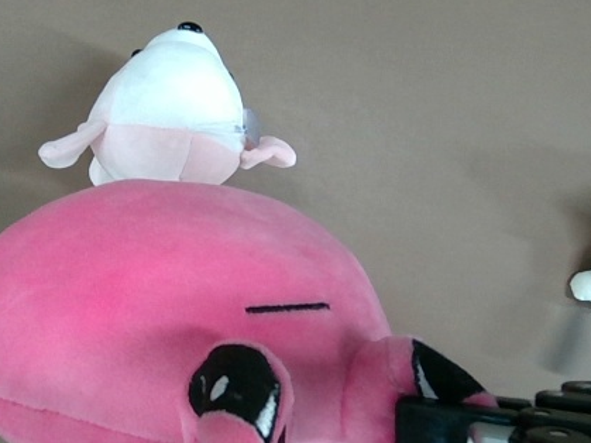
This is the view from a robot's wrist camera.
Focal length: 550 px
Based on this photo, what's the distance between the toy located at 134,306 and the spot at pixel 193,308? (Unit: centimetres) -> 1.9cm
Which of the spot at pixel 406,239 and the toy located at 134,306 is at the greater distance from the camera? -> the spot at pixel 406,239
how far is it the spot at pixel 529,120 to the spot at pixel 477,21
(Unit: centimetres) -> 13.1cm
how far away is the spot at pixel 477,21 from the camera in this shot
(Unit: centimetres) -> 60.5cm
